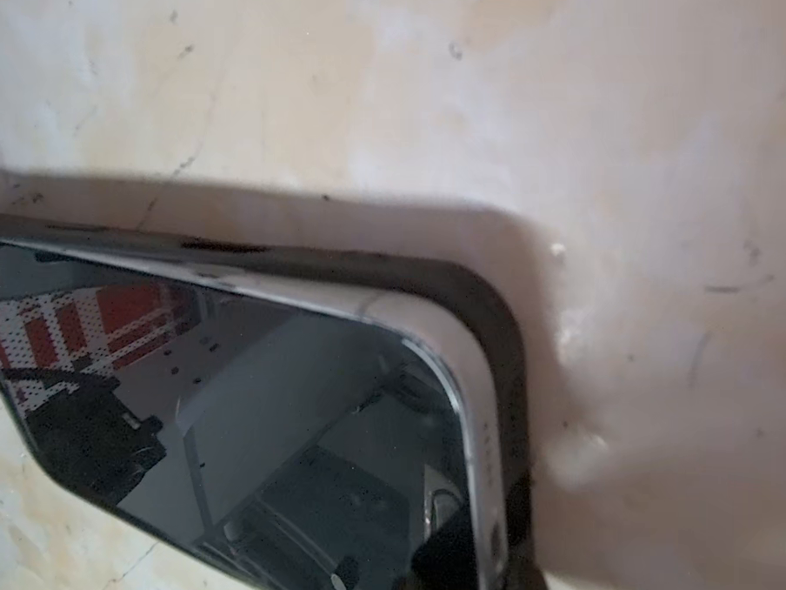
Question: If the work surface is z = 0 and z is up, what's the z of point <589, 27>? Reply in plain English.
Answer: Measured up from the work surface, point <589, 27> is at 0.0 centimetres.

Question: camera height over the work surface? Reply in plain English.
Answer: The camera is 6.9 centimetres above the work surface.

